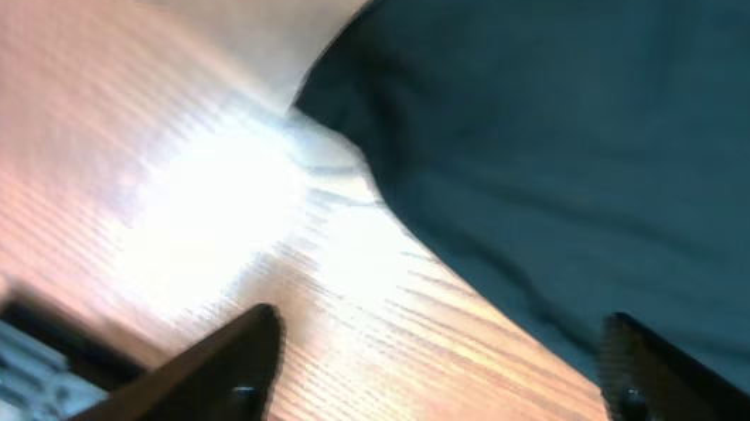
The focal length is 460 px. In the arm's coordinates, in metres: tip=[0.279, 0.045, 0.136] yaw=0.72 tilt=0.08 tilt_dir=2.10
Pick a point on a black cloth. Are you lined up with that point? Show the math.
Black cloth: pixel (603, 86)
Spot straight below the gripper: (437, 126)
Error right in the image ≈ 0.081 m
Error up in the image ≈ 0.022 m
Image right, in the arm's axes = (cos(yaw), sin(yaw)) = (cos(0.72), sin(0.72)) = (0.752, 0.659)
Image up, in the arm's axes = (-sin(yaw), cos(yaw)) = (-0.659, 0.752)
Move = error right × image right + error up × image up = 0.081 × (0.752, 0.659) + 0.022 × (-0.659, 0.752) = (0.046, 0.070) m
Target = tip + move = (0.279, 0.045) + (0.046, 0.070) = (0.325, 0.115) m
Length of the move = √(0.046² + 0.070²) = 0.084 m
Lined up (within 0.02 m)? 0.084 ≥ 0.02, so no
